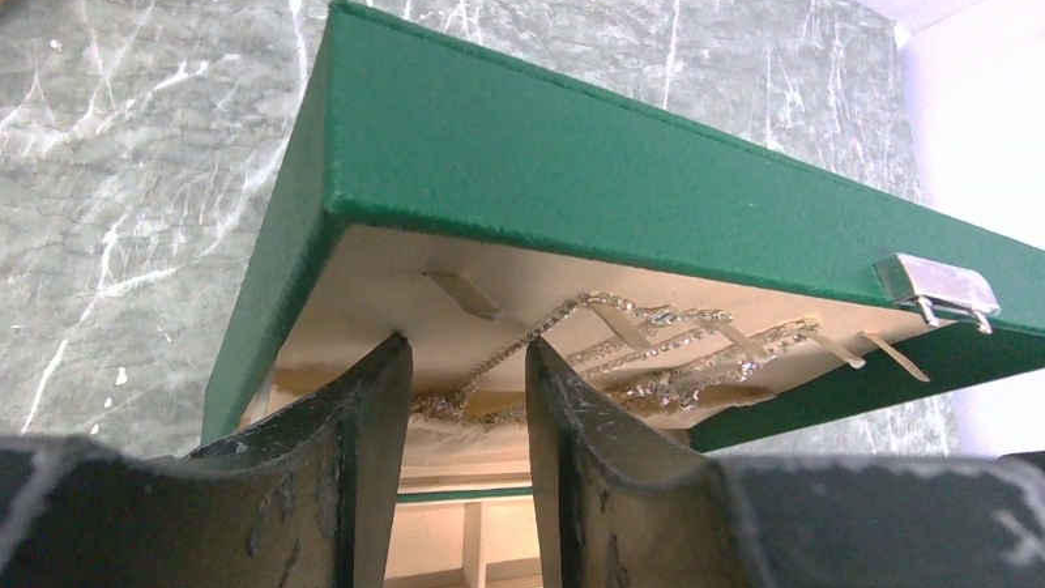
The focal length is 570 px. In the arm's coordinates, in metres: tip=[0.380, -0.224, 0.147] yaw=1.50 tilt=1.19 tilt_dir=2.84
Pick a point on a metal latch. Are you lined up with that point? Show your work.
Metal latch: at (935, 284)
Spot straight below the gripper: (466, 346)
Gap right in the image: about 0.049 m
Gap up in the image: about 0.005 m
Image right, in the arm's axes = (cos(yaw), sin(yaw)) = (cos(1.50), sin(1.50)) = (0.071, 0.997)
Image up, in the arm's axes = (-sin(yaw), cos(yaw)) = (-0.997, 0.071)
Move = gap right * image right + gap up * image up = 0.049 * (0.071, 0.997) + 0.005 * (-0.997, 0.071) = (-0.002, 0.049) m
Target = tip + move = (0.380, -0.224) + (-0.002, 0.049) = (0.378, -0.175) m
Length of the move = sqrt((-0.002)^2 + 0.049^2) = 0.049 m
Lined up (within 0.02 m)? 0.049 >= 0.02, so no
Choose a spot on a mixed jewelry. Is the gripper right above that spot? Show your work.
Mixed jewelry: at (630, 343)
Spot straight below the gripper: (466, 346)
Gap right in the image: about 0.050 m
Gap up in the image: about 0.004 m
Image right, in the arm's axes = (cos(yaw), sin(yaw)) = (cos(1.50), sin(1.50)) = (0.071, 0.997)
Image up, in the arm's axes = (-sin(yaw), cos(yaw)) = (-0.997, 0.071)
Move = gap right * image right + gap up * image up = 0.050 * (0.071, 0.997) + 0.004 * (-0.997, 0.071) = (0.000, 0.050) m
Target = tip + move = (0.380, -0.224) + (0.000, 0.050) = (0.380, -0.174) m
Length of the move = sqrt(0.000^2 + 0.050^2) = 0.050 m
Lined up (within 0.02 m)? 0.050 >= 0.02, so no
